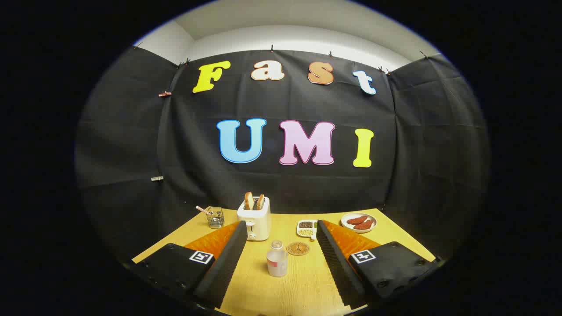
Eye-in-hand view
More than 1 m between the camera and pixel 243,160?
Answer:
No
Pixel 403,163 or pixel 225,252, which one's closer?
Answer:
Pixel 225,252
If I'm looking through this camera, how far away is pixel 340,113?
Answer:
About 0.868 m
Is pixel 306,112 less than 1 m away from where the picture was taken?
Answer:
Yes
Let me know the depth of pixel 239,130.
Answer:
About 0.827 m
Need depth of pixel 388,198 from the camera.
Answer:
About 0.958 m
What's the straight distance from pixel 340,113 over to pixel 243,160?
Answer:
About 0.732 m
